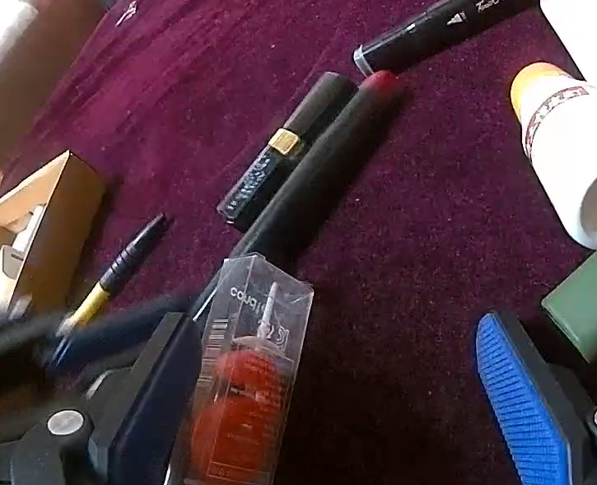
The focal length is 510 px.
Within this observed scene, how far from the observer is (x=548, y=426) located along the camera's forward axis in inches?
2.90

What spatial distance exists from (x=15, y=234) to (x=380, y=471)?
45.7 cm

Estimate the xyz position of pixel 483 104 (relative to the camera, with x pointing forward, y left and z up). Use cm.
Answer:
(16.1, -6.3, 4.7)

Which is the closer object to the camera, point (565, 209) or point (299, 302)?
point (565, 209)

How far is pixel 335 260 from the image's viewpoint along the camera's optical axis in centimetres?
17.3

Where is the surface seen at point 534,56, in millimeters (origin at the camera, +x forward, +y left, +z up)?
(155, -82, 64)

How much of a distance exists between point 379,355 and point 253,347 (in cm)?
3.6

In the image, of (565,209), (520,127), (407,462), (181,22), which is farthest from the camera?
(181,22)

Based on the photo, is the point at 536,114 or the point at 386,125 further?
the point at 386,125

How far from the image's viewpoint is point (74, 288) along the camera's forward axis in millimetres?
301

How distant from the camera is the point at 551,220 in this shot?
0.416ft

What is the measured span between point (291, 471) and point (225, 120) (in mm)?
195

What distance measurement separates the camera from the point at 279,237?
0.589 ft

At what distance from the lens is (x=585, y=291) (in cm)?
10.1

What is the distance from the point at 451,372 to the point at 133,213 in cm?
22.5

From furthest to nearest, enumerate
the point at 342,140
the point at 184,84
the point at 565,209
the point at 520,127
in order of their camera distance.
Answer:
1. the point at 184,84
2. the point at 342,140
3. the point at 520,127
4. the point at 565,209

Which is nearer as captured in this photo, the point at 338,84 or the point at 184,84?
the point at 338,84

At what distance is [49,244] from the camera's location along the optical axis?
0.296 meters

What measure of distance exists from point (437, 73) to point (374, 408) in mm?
126

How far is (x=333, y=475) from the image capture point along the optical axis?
134 mm

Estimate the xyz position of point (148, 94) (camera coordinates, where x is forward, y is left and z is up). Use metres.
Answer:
(0.389, 0.124, 0.118)

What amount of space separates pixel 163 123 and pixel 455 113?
8.88 inches

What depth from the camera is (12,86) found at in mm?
1384
